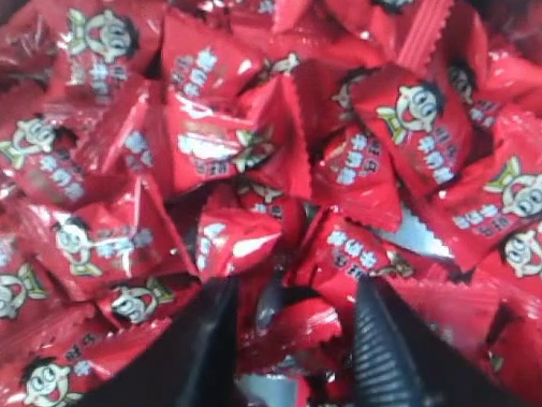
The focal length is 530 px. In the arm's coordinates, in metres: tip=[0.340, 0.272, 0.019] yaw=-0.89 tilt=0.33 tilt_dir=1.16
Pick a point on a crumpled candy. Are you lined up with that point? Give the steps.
Crumpled candy: at (297, 316)
Where the gripper would land: (301, 301)
Gap right in the picture ~ 0.000 m
Gap up in the picture ~ -0.004 m
Picture right, in the arm's axes = (cos(yaw), sin(yaw)) = (cos(-0.89), sin(-0.89)) = (0.629, -0.777)
Picture up, in the arm's axes = (-sin(yaw), cos(yaw)) = (0.777, 0.629)
Move = gap right * picture right + gap up * picture up = 0.000 * (0.629, -0.777) + (-0.004) * (0.777, 0.629) = (-0.003, -0.003) m
New position = tip + move = (0.340, 0.272) + (-0.003, -0.003) = (0.337, 0.269) m
Distance to move = sqrt((-0.003)**2 + (-0.003)**2) = 0.004 m
Lined up (within 0.02 m)? 0.004 < 0.02, so yes
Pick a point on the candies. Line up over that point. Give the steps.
Candies: at (236, 143)
Where the gripper would land: (301, 301)
Gap right in the picture ~ -0.015 m
Gap up in the picture ~ 0.038 m
Picture right, in the arm's axes = (cos(yaw), sin(yaw)) = (cos(-0.89), sin(-0.89)) = (0.629, -0.777)
Picture up, in the arm's axes = (-sin(yaw), cos(yaw)) = (0.777, 0.629)
Move = gap right * picture right + gap up * picture up = -0.015 * (0.629, -0.777) + 0.038 * (0.777, 0.629) = (0.020, 0.036) m
New position = tip + move = (0.340, 0.272) + (0.020, 0.036) = (0.360, 0.308) m
Distance to move = sqrt(0.020**2 + 0.036**2) = 0.041 m
Lined up to begin with (within 0.02 m)? 0.041 >= 0.02, so no
